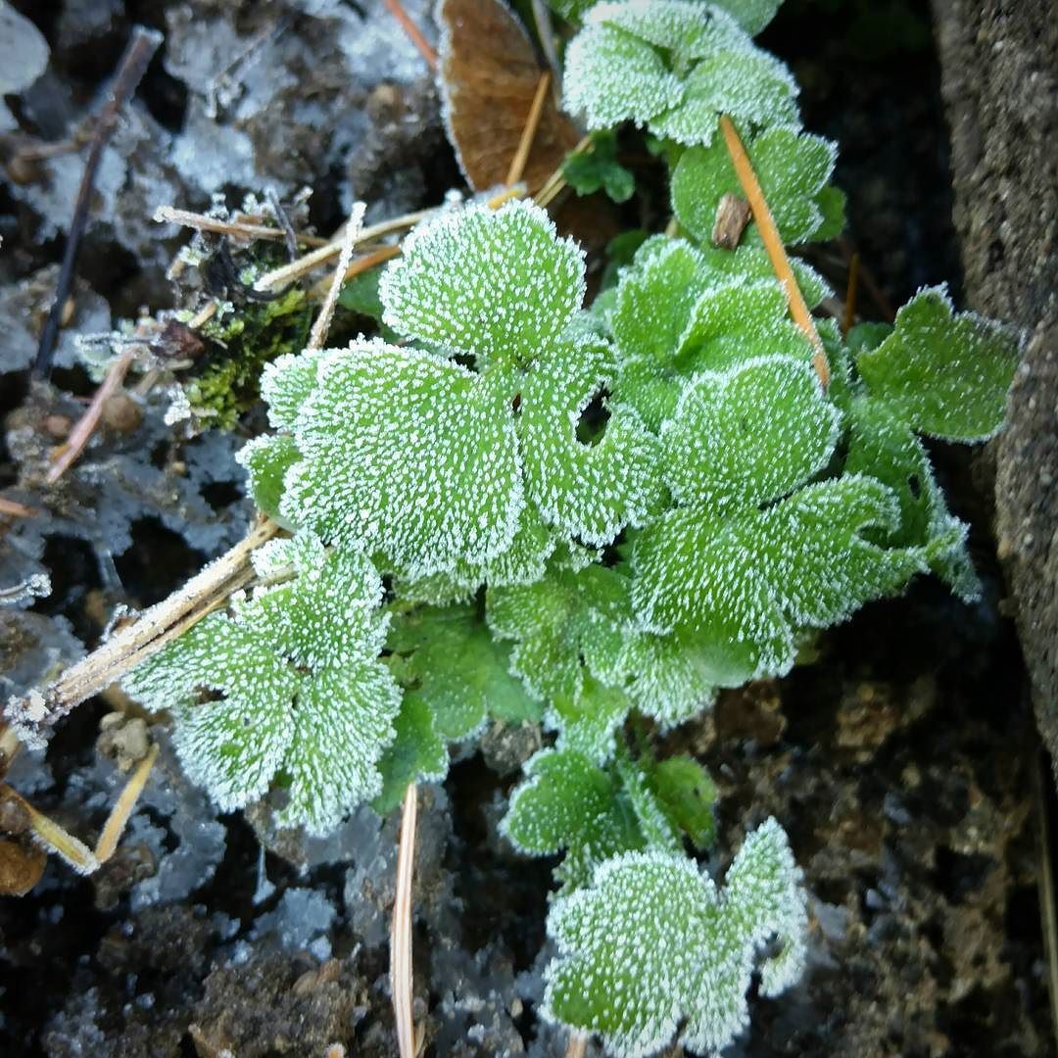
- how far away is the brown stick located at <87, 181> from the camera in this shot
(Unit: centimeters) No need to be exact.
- Roughly 19 centimeters.
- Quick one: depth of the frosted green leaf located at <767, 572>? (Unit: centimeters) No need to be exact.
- Roughly 16 centimeters.
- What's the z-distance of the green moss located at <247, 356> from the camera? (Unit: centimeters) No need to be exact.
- Roughly 18 centimeters.
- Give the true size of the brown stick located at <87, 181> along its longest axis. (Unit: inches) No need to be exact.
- Roughly 2 inches.
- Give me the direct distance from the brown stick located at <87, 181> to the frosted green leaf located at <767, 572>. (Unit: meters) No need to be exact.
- Roughly 0.11 meters.
